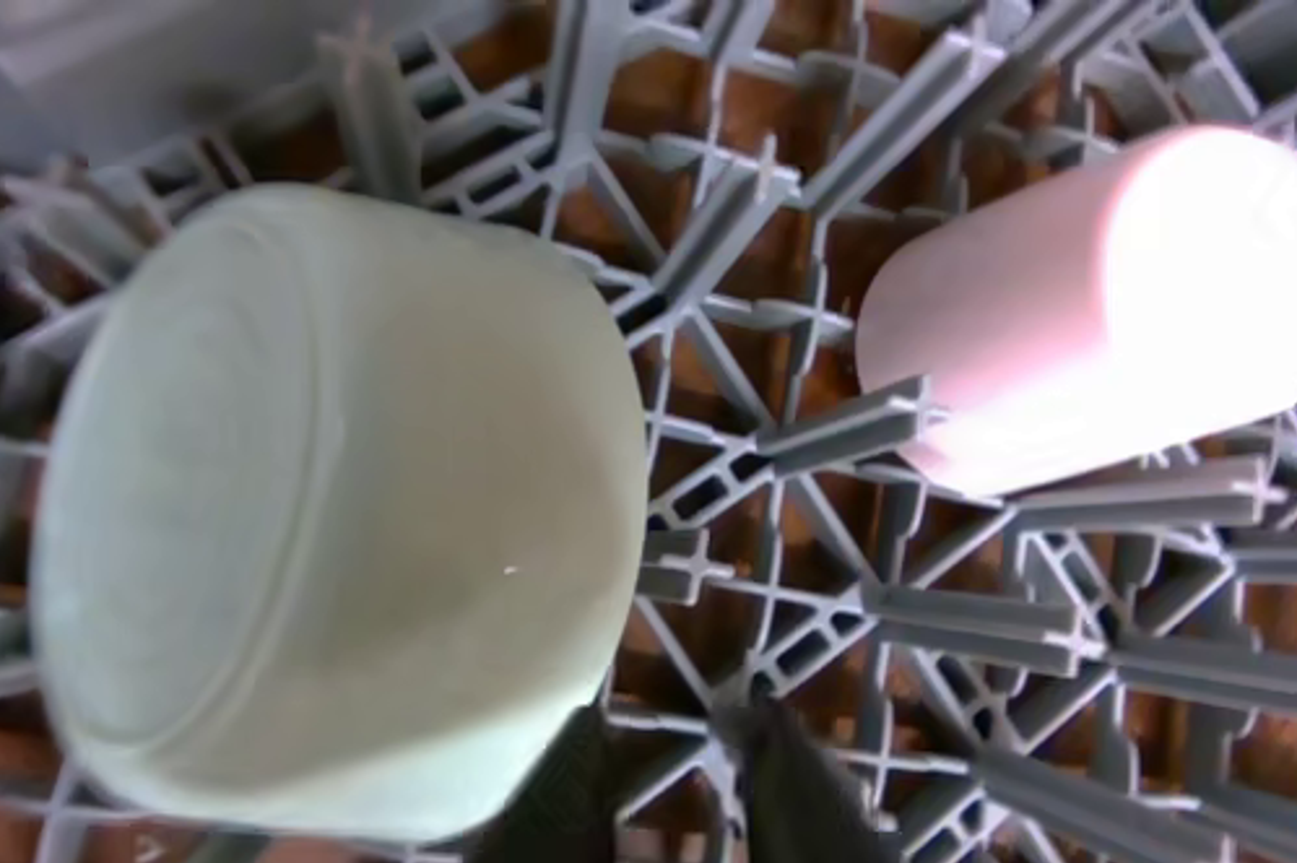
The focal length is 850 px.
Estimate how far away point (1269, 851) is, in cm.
23.8
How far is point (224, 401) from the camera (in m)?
0.127
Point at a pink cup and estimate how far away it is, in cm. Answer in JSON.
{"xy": [1113, 300], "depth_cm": 15.4}
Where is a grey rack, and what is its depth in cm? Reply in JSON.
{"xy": [1139, 653], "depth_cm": 23.4}
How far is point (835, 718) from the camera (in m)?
0.231
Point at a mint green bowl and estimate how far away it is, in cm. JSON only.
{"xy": [336, 523], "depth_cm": 11.5}
